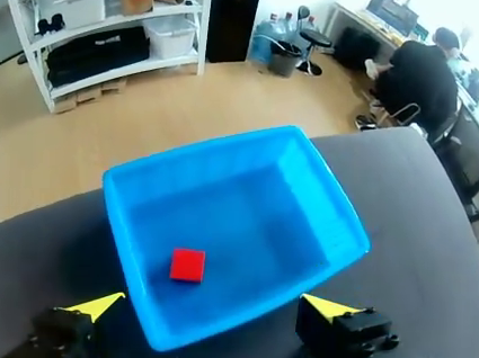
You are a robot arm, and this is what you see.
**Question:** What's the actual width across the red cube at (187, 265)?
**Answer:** 1.2 in

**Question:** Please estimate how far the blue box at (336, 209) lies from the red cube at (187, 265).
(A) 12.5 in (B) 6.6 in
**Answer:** B

